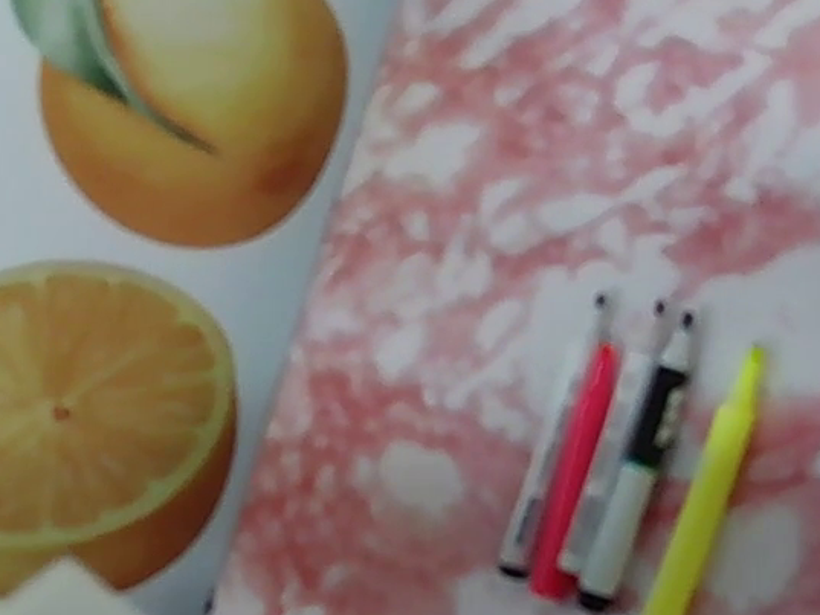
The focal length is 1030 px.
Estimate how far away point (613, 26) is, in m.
0.54
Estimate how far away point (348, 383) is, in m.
0.67
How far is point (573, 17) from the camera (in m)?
0.58
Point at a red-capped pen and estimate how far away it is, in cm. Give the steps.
Location: (555, 583)
Endpoints: (548, 599), (605, 343)
Apparent span = sqrt((605 - 548)^2 + (599 - 343)^2) = 262 px
True span ≈ 11.8 cm
Depth = focal length * true span / apparent span = 1030 * 11.8 / 262 = 46.4 cm
